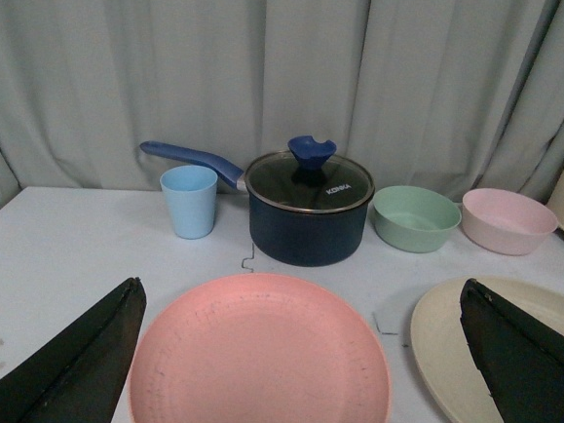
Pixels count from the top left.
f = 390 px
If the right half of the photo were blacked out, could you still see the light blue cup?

yes

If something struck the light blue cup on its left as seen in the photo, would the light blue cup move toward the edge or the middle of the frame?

the middle

